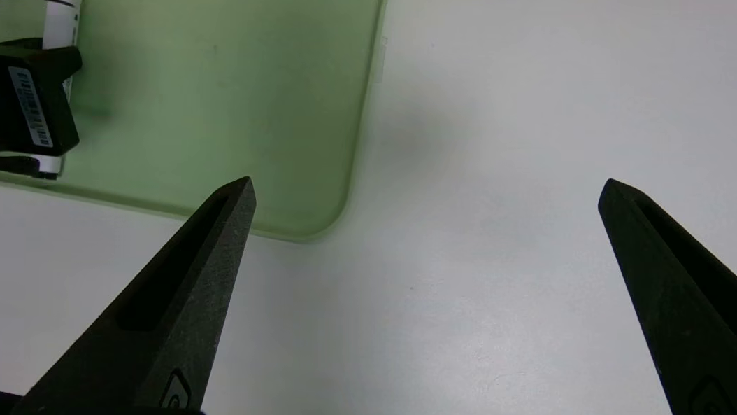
Quick one: depth of the spot at pixel (154, 58)?
=> 31.0 centimeters
What's the distance from my viewpoint to the spot at pixel (492, 84)?
=> 29.2 centimeters
Is the spot at pixel (140, 124) less than 70 centimeters out from the lens?
=> Yes
How far away does the spot at pixel (24, 300) sit from the point where this was shot?
=> 31.9 centimeters
